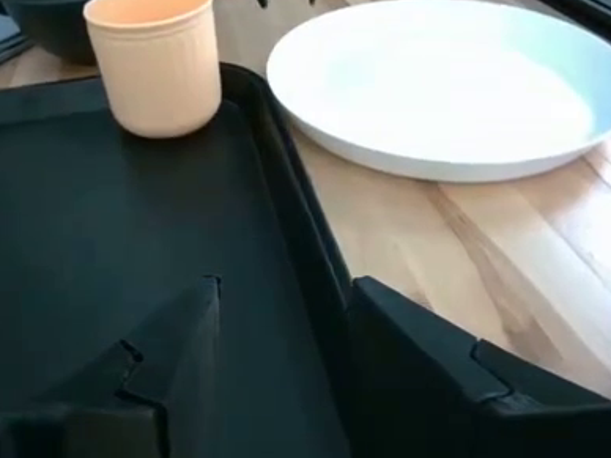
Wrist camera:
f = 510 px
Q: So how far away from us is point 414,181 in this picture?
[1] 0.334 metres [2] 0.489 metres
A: [1]
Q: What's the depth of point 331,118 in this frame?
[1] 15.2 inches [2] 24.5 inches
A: [1]
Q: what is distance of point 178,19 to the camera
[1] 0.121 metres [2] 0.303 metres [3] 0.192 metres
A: [2]
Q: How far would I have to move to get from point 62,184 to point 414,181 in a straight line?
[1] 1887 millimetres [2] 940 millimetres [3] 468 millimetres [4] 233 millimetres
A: [4]
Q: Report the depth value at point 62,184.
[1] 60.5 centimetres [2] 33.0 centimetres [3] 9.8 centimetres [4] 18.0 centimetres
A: [2]
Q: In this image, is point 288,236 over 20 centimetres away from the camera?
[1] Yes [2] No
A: [1]
